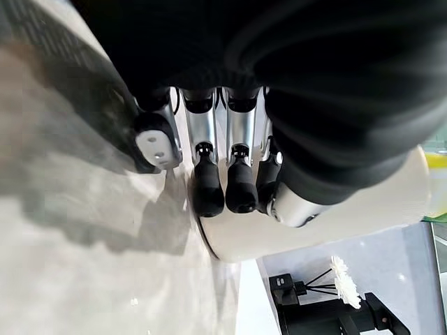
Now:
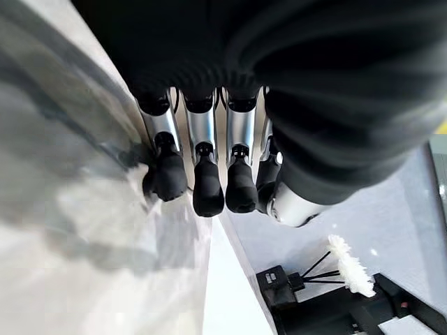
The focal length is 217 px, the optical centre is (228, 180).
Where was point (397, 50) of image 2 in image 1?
on the gripper
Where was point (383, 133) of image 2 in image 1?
on the gripper
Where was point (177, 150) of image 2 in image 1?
on the gripper
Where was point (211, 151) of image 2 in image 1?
on the gripper
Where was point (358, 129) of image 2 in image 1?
on the gripper
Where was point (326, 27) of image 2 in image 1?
on the gripper
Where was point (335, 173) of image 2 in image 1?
on the gripper
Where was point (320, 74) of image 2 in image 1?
on the gripper
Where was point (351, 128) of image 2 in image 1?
on the gripper
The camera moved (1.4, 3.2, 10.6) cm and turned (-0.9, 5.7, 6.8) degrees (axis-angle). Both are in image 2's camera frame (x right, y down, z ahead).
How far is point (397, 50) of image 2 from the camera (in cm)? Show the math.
Same point in image 1: it moves with the camera, so can't triangulate
Depth ~ 4.0 cm
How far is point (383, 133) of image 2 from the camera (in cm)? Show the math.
Same point in image 1: it moves with the camera, so can't triangulate
Depth ~ 5.1 cm
